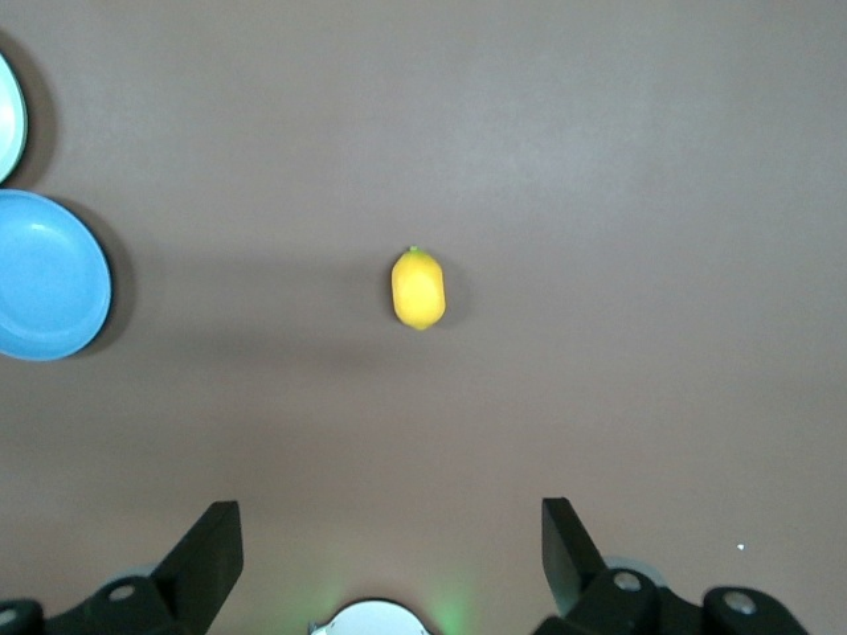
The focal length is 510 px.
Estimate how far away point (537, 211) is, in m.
0.577
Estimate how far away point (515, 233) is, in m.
0.584
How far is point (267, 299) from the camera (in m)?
0.609
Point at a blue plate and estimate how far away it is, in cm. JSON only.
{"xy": [54, 270], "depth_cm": 59.8}
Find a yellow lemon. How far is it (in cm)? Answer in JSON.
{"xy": [416, 274], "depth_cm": 54.1}
